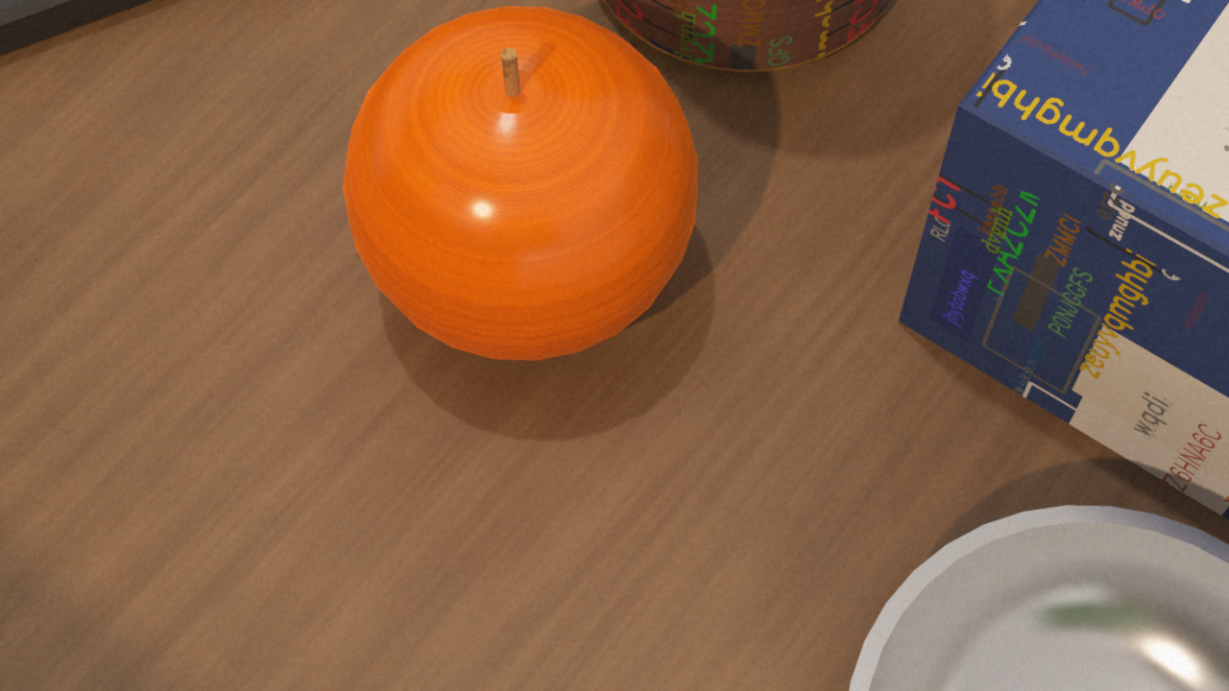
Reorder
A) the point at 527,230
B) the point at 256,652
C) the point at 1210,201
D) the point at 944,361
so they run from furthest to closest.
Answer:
1. the point at 944,361
2. the point at 256,652
3. the point at 527,230
4. the point at 1210,201

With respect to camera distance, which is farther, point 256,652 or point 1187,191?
point 256,652

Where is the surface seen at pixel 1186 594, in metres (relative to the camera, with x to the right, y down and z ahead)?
(0.094, 0.041, 0.304)

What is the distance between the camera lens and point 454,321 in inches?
12.17

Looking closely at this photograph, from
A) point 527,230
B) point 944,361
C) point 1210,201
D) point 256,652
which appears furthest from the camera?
point 944,361

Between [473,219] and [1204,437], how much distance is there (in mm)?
128

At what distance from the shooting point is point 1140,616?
308 millimetres

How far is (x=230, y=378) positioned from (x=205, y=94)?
0.064 metres

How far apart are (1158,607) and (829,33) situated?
127 millimetres

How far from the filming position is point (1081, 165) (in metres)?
0.274

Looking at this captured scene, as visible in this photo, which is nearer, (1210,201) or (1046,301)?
(1210,201)

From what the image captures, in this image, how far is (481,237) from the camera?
0.297m

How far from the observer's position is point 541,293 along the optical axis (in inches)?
11.87

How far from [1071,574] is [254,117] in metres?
0.180

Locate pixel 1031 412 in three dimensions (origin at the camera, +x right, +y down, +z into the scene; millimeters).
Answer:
(76, 12, 336)

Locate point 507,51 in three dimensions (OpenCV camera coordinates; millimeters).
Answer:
(-17, -46, 291)

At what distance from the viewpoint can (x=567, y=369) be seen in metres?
0.340

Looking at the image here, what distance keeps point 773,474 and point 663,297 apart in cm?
4.1

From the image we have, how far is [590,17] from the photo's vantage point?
377 millimetres

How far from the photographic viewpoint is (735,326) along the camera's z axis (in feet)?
1.129

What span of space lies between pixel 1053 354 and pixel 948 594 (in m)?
0.048

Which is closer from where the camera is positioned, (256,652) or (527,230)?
(527,230)

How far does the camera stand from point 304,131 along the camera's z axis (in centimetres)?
36.5
